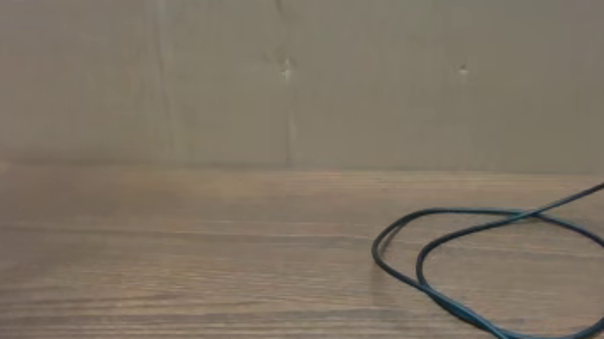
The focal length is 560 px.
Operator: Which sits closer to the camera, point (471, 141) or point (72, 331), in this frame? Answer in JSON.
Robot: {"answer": "point (72, 331)"}
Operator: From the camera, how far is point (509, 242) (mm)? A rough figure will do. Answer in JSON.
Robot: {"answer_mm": 469}
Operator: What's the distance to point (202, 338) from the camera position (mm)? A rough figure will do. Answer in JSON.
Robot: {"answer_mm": 391}
